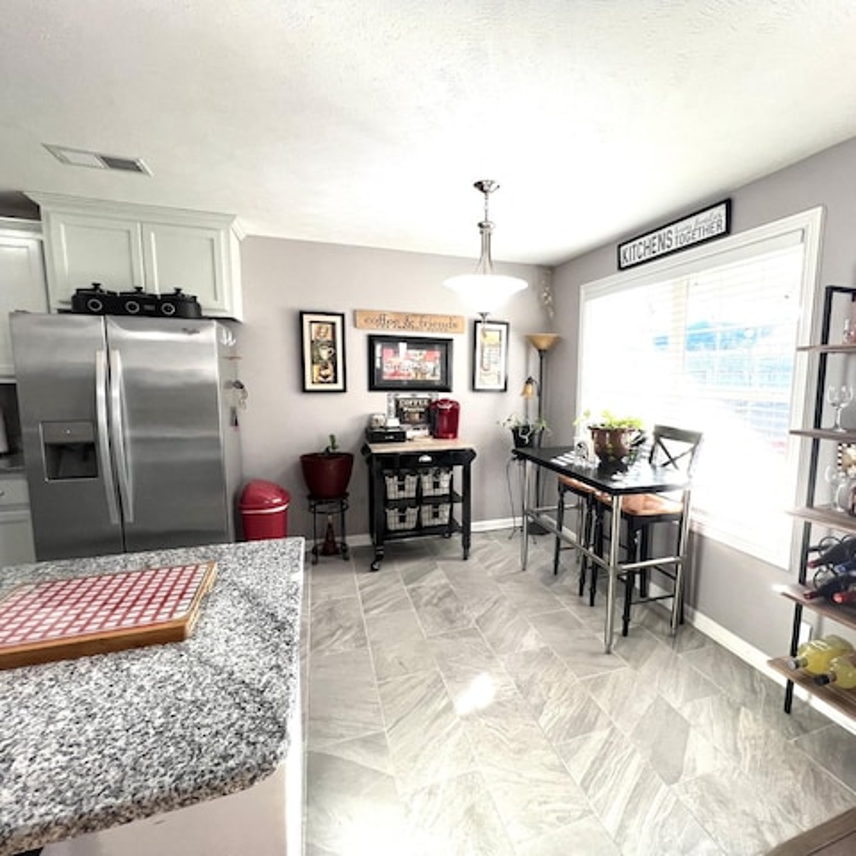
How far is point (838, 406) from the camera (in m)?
1.925
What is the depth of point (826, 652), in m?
1.939
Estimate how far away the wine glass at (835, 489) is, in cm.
200.0
